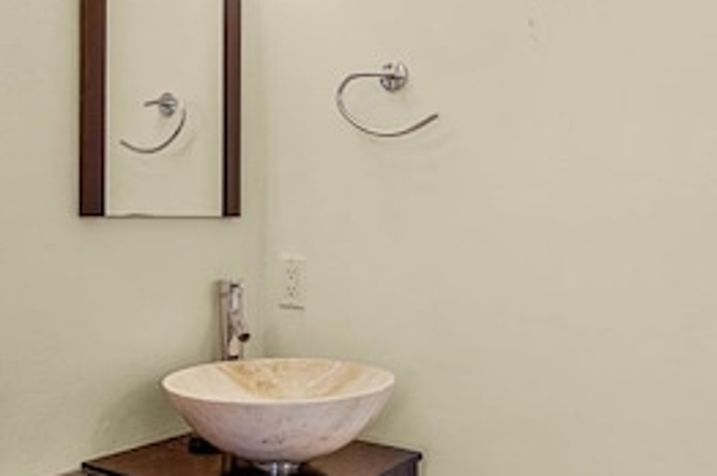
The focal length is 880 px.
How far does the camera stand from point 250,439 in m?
1.43

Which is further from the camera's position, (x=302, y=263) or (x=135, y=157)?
(x=302, y=263)

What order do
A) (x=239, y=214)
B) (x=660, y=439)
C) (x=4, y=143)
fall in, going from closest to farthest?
(x=4, y=143) → (x=660, y=439) → (x=239, y=214)

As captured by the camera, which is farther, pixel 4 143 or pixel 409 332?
pixel 409 332

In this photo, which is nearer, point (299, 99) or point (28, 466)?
point (28, 466)

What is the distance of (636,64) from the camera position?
1.64 metres

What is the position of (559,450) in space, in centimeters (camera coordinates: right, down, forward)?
(35, 38, 172)

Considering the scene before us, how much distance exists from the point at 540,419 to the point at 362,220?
52 cm

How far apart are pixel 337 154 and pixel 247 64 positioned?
11.9 inches

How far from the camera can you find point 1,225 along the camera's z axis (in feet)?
4.57

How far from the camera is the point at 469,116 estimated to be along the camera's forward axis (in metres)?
1.79

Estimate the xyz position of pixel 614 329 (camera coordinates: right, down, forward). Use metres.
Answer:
(0.43, 0.16, 1.67)

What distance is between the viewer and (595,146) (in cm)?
168

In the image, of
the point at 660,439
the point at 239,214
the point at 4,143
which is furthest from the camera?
the point at 239,214

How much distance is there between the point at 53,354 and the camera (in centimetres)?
149

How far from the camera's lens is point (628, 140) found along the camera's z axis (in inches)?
65.1

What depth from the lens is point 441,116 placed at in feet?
5.96

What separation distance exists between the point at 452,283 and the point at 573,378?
0.28 m

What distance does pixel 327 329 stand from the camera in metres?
1.96

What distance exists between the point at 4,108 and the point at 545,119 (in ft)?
3.22

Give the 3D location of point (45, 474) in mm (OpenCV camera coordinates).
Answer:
(-544, 414, 1469)

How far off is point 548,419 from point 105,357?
824mm

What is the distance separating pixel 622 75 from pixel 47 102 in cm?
101
